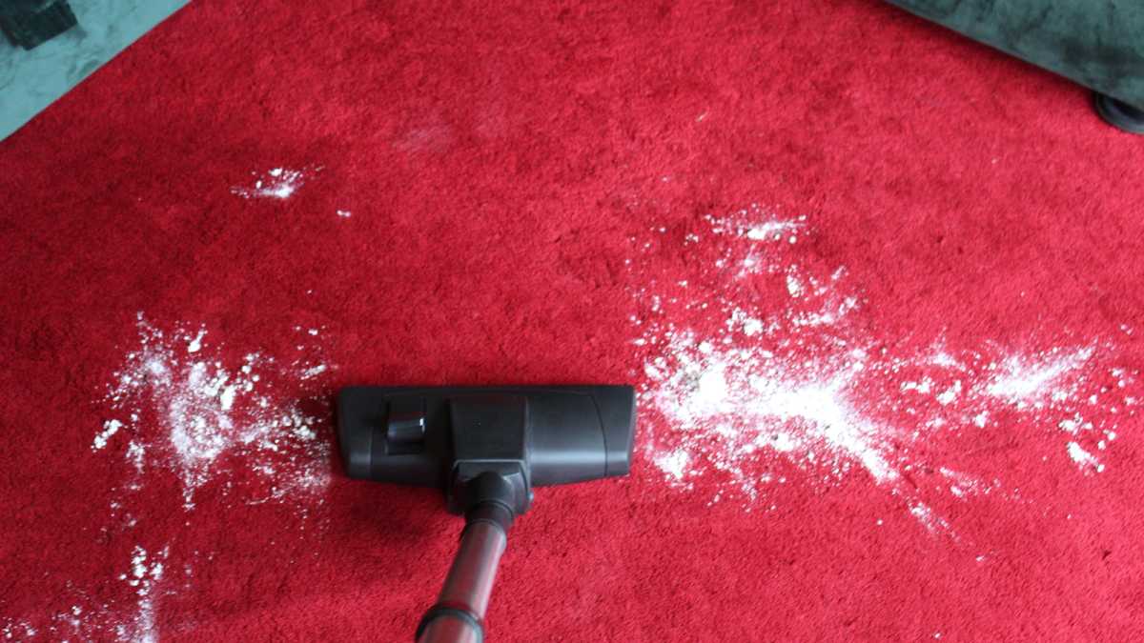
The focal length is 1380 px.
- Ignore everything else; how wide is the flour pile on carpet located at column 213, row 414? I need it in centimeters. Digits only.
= 21.2
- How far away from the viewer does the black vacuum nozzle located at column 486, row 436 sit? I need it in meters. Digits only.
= 1.202
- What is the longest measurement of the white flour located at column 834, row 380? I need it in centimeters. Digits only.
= 48.3
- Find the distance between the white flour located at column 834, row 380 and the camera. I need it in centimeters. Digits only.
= 136.5
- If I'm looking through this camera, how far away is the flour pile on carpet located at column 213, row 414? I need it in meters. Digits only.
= 1.306
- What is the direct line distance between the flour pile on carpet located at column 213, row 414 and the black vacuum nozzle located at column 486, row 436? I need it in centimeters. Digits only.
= 28.5
